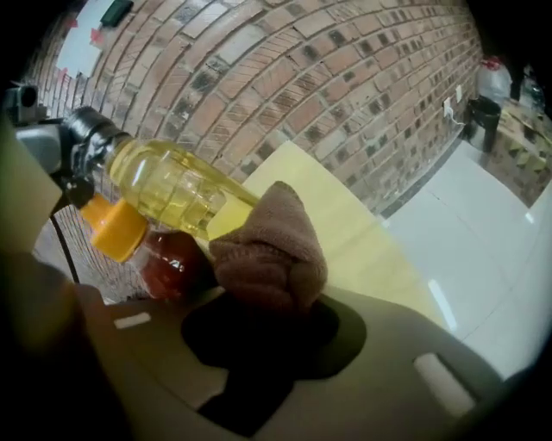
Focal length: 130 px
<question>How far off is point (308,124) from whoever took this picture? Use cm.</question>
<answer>Point (308,124) sits about 31.7 centimetres away.</answer>
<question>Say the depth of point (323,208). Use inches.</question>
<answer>Roughly 5.4 inches from the viewpoint.</answer>
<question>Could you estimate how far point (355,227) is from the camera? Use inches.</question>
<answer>4.0 inches or so.</answer>
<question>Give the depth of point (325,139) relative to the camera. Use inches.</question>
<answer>It's 13.8 inches away.</answer>
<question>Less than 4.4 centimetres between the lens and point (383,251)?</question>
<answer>No.</answer>
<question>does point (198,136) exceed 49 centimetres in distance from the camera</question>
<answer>No.</answer>
